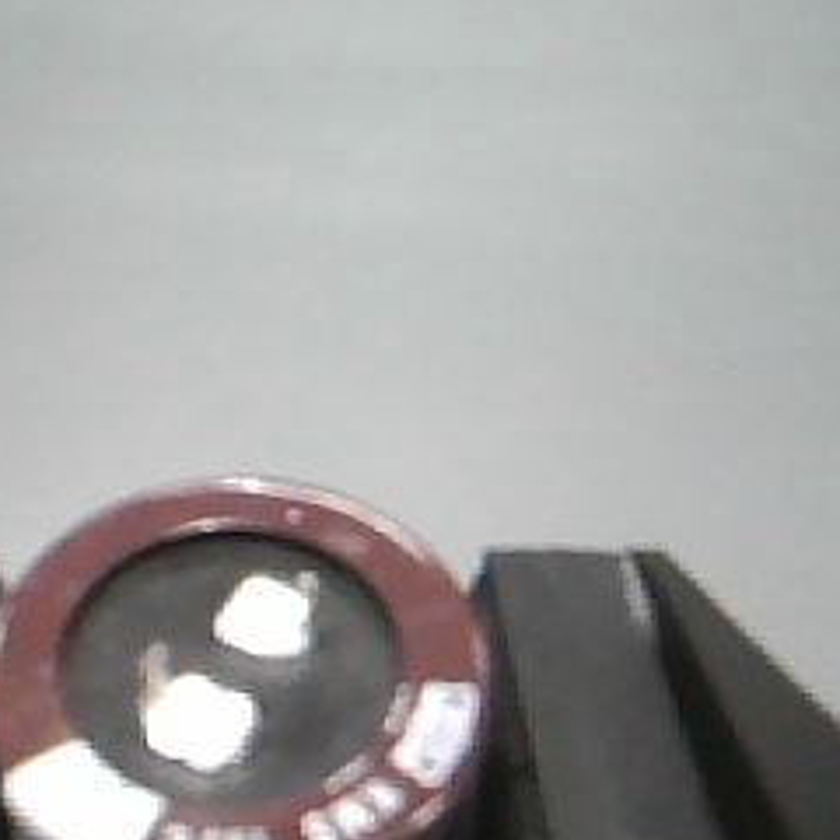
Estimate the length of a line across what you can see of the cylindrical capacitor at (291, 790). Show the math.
Physical size ≈ 2.8 cm
Edge pixels: (1, 790), (470, 790)
Size in pixels = 470 - 1 = 469 px
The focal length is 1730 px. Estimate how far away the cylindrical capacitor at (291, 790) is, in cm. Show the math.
Distance = focal length * physical size / size in pixels = 1730 * 2.8 / 469 = 10.3 cm
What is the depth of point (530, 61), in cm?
203.3
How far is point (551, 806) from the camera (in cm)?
10.5
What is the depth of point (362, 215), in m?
1.82
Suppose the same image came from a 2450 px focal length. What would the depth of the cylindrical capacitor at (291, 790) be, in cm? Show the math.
Distance = focal length * physical size / size in pixels = 2450 * 2.8 / 469 = 14.6 cm
